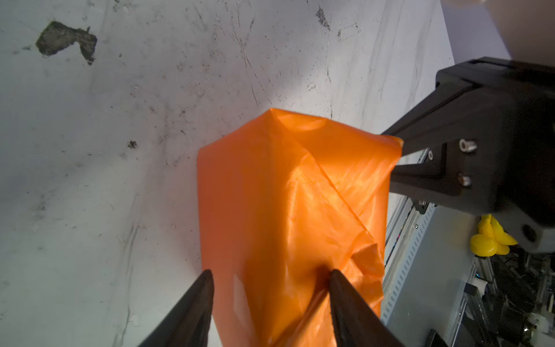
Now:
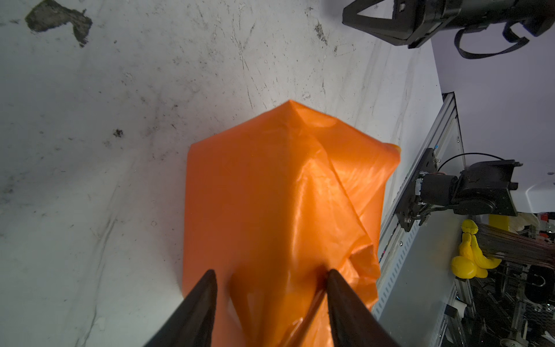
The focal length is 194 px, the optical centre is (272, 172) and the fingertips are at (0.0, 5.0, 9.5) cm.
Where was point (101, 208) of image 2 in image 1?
[123, 217]
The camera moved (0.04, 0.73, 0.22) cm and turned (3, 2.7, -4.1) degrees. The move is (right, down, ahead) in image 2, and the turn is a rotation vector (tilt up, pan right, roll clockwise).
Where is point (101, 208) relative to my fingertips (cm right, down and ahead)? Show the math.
Same point in image 1: (123, 217)
Lens distortion: small, but non-square pixels can throw off triangulation
Depth: about 14.6 cm
Right of the camera = (x - centre x) * depth / focal length = (101 - 272) * 14.6 / 194 = -12.9 cm
Down from the camera = (y - centre y) * depth / focal length = (208 - 172) * 14.6 / 194 = 2.7 cm
From the fingertips = (right, down, depth) - fingertips = (-12.9, 2.7, 14.6) - (0.0, 5.0, 9.5) = (-12.9, -2.3, 5.1) cm
Between the fingers? no
